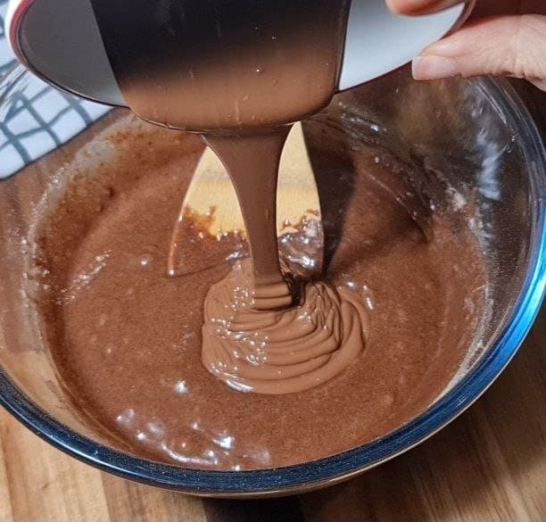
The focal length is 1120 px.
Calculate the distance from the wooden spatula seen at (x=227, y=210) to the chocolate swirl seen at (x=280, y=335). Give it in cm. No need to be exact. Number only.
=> 7
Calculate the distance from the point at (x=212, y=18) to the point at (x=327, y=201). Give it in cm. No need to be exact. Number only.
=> 15
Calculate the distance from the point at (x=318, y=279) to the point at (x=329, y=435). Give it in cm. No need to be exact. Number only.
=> 7
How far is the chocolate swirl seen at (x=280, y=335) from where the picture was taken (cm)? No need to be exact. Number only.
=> 41
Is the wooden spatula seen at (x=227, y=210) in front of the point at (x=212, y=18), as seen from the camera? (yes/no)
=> no
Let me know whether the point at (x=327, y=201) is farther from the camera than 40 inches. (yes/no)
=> no
